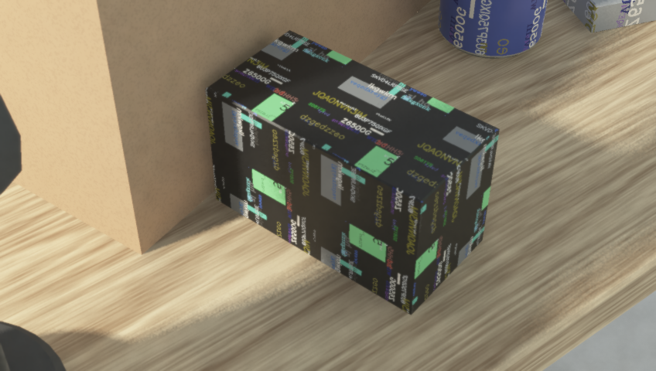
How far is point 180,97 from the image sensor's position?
490 millimetres

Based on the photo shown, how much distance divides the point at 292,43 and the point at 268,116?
5.9cm

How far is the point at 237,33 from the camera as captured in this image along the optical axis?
50.9 centimetres

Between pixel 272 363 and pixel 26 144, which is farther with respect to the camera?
pixel 26 144

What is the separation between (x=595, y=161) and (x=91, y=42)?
0.287 metres

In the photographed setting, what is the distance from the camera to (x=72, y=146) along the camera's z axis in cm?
49.5

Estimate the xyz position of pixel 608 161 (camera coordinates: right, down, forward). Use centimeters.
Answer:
(15.6, -1.4, 57.0)

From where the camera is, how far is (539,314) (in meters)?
0.490

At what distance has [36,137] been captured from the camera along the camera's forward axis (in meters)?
0.511

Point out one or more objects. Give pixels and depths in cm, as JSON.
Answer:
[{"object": "box", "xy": [351, 166], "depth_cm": 45.4}]

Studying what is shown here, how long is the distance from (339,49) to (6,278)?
0.232m

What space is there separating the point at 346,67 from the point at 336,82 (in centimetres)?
1.3

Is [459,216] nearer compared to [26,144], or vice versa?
[459,216]

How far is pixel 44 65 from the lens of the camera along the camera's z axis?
1.531 feet

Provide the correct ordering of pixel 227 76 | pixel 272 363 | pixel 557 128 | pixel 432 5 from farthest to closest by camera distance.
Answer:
pixel 432 5 > pixel 557 128 > pixel 227 76 > pixel 272 363

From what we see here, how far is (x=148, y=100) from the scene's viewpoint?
470 millimetres

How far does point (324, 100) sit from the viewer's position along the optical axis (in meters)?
0.487

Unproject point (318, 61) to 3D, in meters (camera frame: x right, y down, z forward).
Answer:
(-0.005, -0.062, 0.510)
